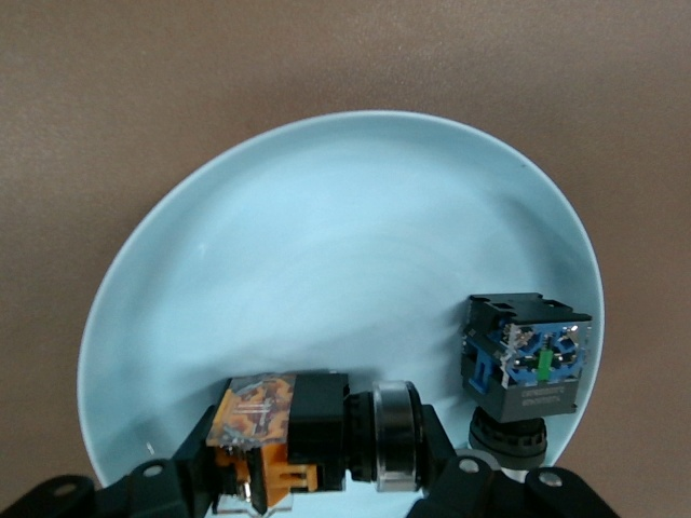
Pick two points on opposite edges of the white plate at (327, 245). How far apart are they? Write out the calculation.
Actual size ≈ 16.8 cm
Edge pixels: (93, 304), (600, 280)
Apparent size = √((600 - 93)² + (304 - 280)²) = 508 px
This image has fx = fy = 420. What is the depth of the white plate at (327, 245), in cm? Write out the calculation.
Depth = focal length × actual size / apparent size = 420 × 16.8 / 508 = 13.9 cm
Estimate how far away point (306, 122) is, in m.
0.115
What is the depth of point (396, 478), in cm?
12.4
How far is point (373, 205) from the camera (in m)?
0.144
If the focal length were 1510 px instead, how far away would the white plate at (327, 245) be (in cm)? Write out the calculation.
Depth = focal length × actual size / apparent size = 1510 × 16.8 / 508 = 49.9 cm
